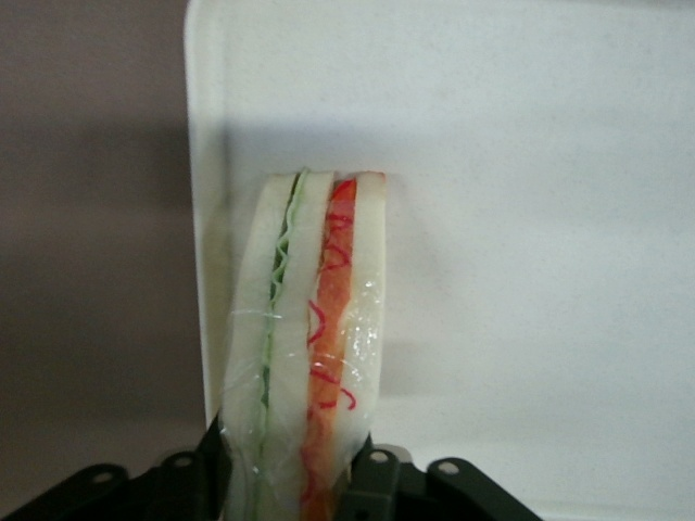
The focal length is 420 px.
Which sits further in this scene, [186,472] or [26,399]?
[26,399]

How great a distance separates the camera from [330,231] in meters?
0.14

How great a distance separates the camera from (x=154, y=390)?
0.21m

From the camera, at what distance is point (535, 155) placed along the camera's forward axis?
0.17m

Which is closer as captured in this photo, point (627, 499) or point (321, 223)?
point (321, 223)

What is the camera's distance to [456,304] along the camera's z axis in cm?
18.9

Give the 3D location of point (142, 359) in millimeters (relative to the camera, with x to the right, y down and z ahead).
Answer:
(-102, 46, 205)

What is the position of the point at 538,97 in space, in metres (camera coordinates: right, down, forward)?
(0.071, -0.064, 0.159)

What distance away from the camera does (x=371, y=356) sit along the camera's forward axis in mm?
124

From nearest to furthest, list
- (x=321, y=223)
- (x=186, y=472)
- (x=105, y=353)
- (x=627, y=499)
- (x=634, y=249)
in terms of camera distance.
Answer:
1. (x=186, y=472)
2. (x=321, y=223)
3. (x=634, y=249)
4. (x=105, y=353)
5. (x=627, y=499)

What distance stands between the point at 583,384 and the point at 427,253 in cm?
10.5

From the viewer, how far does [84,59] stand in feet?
0.53

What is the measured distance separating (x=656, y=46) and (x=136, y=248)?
22.1 centimetres

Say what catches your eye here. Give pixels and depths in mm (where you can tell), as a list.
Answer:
- tray (521, 217): 175 mm
- clear-wrapped sandwich (310, 326)

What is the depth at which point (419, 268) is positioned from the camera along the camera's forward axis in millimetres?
184

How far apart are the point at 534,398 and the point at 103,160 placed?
0.22 metres

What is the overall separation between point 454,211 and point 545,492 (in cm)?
16.8

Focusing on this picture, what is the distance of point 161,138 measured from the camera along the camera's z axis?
0.17 m
